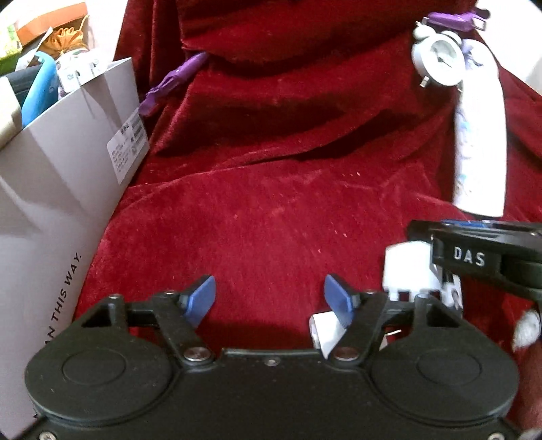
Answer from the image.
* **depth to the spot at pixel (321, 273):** 16.3 cm
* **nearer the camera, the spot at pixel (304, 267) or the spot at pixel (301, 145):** The spot at pixel (304, 267)
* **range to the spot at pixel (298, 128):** 21.4 cm
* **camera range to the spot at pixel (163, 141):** 24.3 cm
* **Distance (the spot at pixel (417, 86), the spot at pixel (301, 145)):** 12.6 cm
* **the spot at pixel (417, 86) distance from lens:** 17.7 cm
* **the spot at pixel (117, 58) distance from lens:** 18.1 cm
